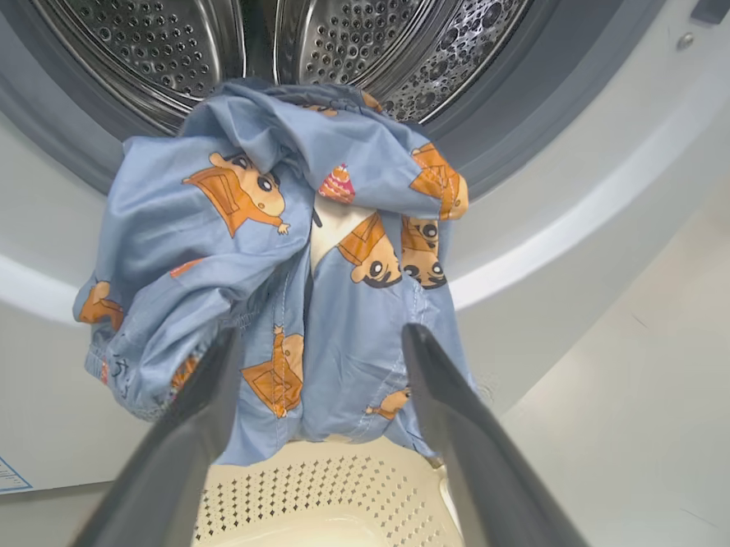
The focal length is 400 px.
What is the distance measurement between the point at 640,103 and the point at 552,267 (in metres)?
0.104

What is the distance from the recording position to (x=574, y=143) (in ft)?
0.765

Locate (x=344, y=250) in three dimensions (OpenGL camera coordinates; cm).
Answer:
(-1.0, 1.1, -19.3)

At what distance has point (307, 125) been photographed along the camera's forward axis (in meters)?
0.175

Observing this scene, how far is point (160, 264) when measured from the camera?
16.6 cm

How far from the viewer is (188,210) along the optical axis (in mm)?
164

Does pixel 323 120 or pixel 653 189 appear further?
pixel 653 189

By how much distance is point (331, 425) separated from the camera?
0.683 feet

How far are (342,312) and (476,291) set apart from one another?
123 mm

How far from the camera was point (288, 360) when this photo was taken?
19.8 centimetres

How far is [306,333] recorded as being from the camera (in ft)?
0.654

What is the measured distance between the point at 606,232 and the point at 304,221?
19.5cm

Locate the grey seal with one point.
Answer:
(37, 126)

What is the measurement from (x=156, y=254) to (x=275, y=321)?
6.3cm

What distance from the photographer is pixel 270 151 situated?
179 mm

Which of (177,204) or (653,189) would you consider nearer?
(177,204)

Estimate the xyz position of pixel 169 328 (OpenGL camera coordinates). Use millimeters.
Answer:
(-79, -22, -156)
